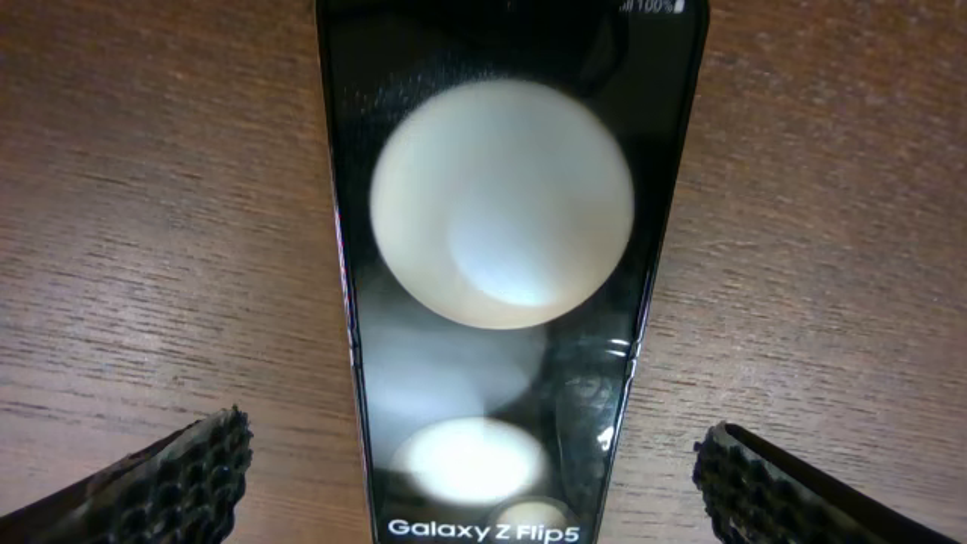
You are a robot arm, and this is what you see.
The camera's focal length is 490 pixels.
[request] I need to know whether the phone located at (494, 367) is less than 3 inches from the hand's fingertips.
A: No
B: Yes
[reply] B
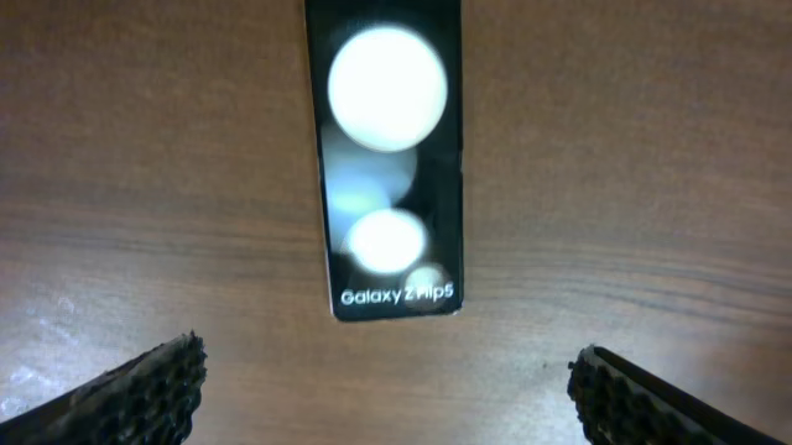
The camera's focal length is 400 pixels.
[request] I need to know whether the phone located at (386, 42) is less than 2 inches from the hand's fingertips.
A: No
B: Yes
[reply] A
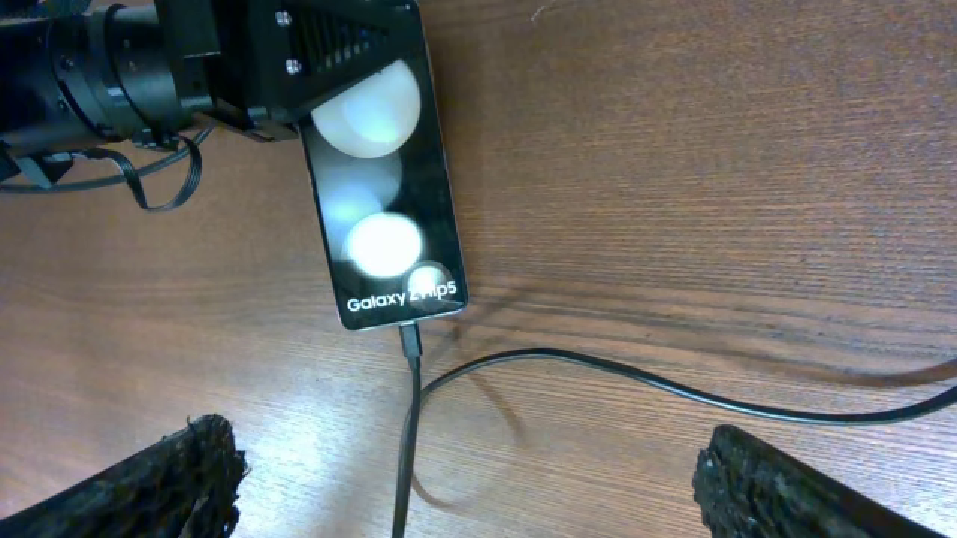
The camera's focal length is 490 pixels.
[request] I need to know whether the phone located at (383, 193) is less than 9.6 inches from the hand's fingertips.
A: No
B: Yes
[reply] B
